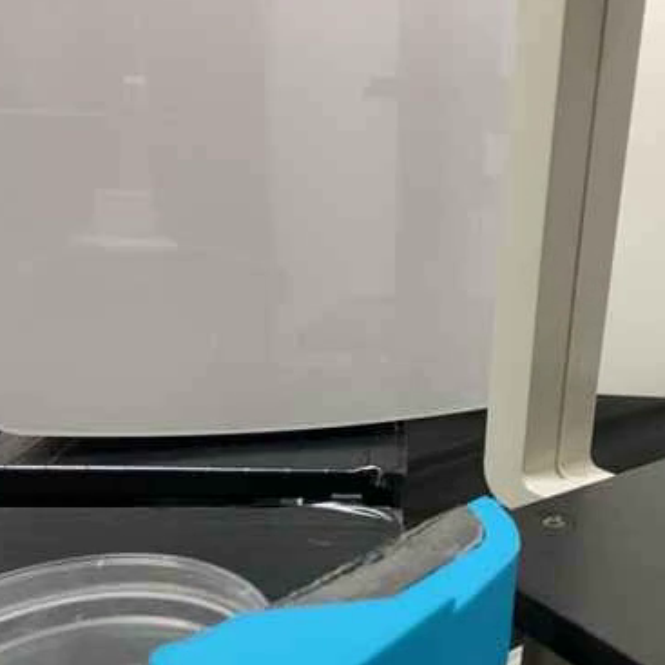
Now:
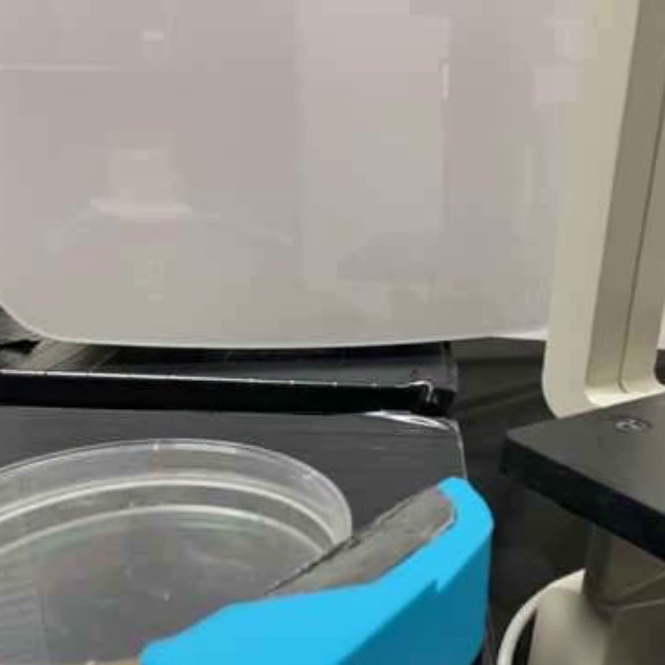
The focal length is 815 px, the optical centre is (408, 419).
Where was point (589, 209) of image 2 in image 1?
[517, 313]
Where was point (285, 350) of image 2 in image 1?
[242, 434]
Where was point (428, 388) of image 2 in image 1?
[378, 473]
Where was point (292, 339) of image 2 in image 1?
[249, 424]
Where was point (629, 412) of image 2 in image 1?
[558, 506]
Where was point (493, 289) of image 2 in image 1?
[443, 370]
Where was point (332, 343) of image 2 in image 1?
[288, 426]
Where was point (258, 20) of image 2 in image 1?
[207, 132]
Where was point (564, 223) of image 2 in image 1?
[495, 325]
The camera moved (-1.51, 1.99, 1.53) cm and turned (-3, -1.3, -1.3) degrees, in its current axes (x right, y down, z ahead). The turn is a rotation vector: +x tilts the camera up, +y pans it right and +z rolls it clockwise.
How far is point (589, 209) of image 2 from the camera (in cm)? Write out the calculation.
Match in image 1: (517, 313)
Lens distortion: small
Without the rotation = (517, 313) rotated by (3, 1.3, 1.3) degrees = (540, 272)
Parallax in y = 272 - 209 = 63 px
Pixels from centre = 272 - 419 = -147 px
Depth = (focal length · move down - pixels from centre · move ahead) / parallax = (815 · 1.99 - (-147) · 1.53) / 63 = (1621.85 - (-224.91)) / 63 = 1846.76 / 63 = 29.3 cm
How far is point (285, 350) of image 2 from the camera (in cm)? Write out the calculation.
Match in image 1: (242, 434)
Lens distortion: small
Without the rotation = (242, 434) rotated by (3, 1.3, 1.3) degrees = (261, 388)
Parallax in y = 388 - 350 = 38 px
Pixels from centre = 388 - 419 = -31 px
Depth = (focal length · move down - pixels from centre · move ahead) / parallax = (815 · 1.99 - (-31) · 1.53) / 38 = (1621.85 - (-47.43)) / 38 = 1669.28 / 38 = 43.9 cm
